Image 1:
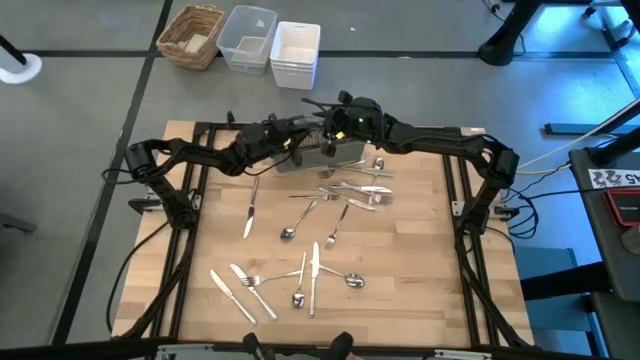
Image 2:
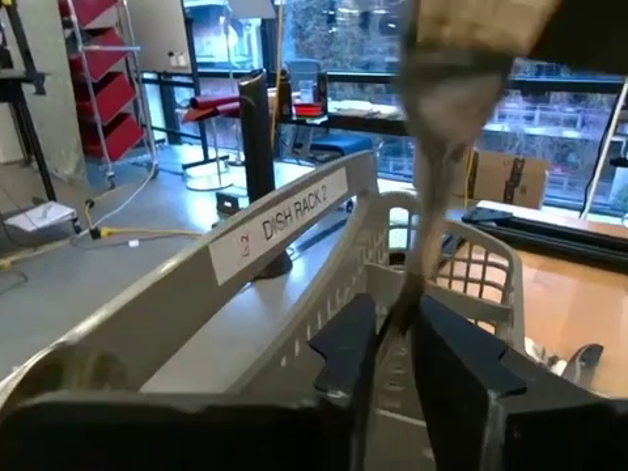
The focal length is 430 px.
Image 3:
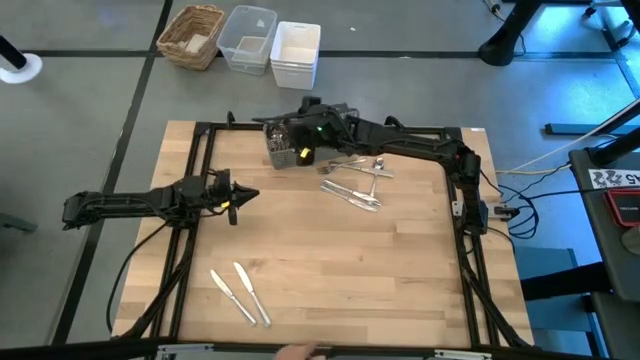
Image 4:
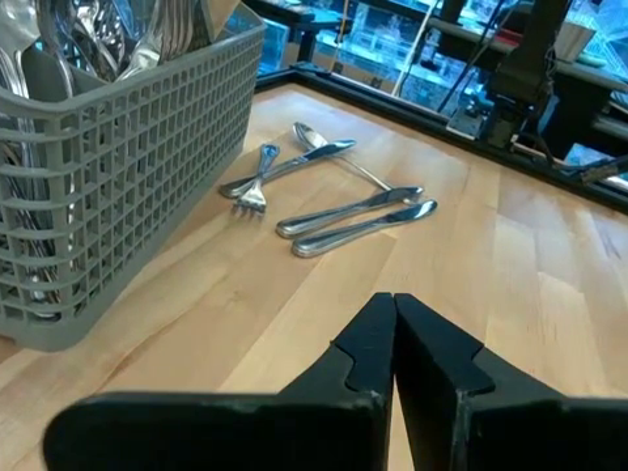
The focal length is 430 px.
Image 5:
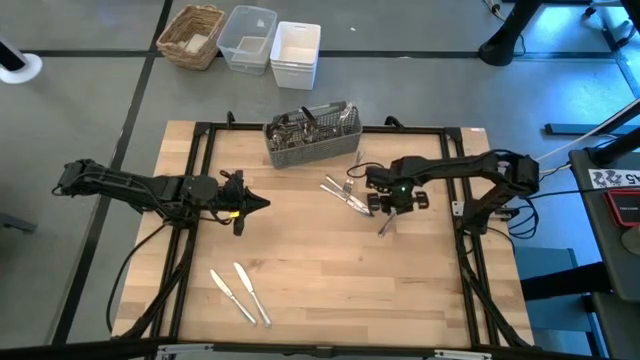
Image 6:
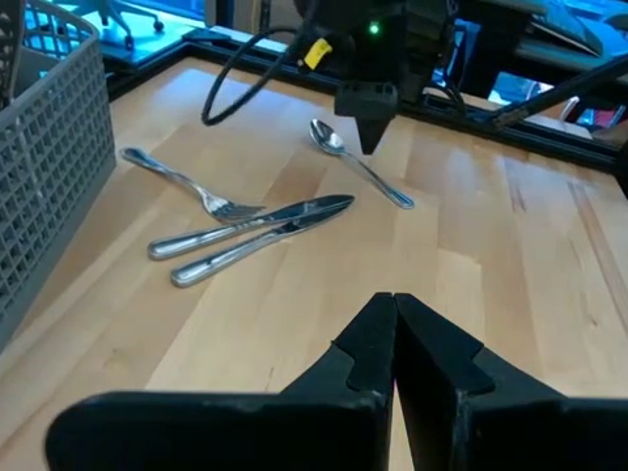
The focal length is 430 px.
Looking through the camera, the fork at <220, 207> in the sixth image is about 0.4 metres away.
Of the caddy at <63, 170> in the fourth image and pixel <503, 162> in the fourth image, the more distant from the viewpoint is pixel <503, 162> in the fourth image.
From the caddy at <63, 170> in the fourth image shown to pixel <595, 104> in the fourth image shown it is 1.1 metres.
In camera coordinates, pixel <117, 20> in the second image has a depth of 3.5 metres.
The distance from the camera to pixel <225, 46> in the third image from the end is 0.3 metres.
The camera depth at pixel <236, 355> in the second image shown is 1.7 metres.
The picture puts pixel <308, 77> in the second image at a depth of 2.4 metres.
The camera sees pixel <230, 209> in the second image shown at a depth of 3.0 metres.
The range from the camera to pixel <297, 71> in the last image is 0.7 metres.
